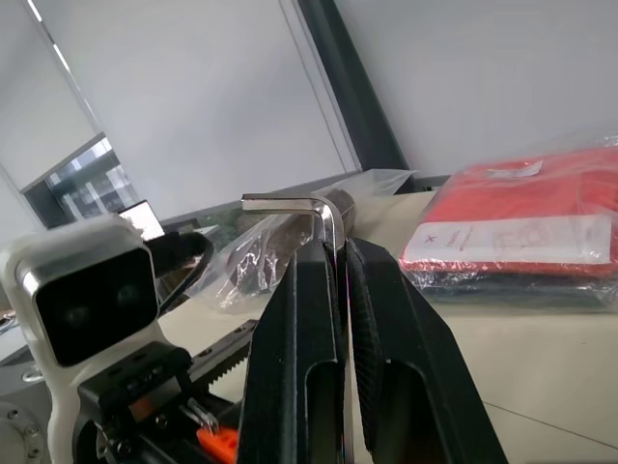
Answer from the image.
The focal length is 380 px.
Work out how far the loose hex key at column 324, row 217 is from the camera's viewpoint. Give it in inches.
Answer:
Roughly 4.0 inches.
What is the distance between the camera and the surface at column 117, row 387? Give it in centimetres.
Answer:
Roughly 13.9 centimetres.
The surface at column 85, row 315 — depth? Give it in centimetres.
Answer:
Roughly 14.1 centimetres.
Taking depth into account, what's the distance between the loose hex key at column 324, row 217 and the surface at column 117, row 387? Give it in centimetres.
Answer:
Roughly 10.4 centimetres.
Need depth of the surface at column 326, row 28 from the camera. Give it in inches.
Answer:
Roughly 31.5 inches.
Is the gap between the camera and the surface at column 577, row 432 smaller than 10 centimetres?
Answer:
No.
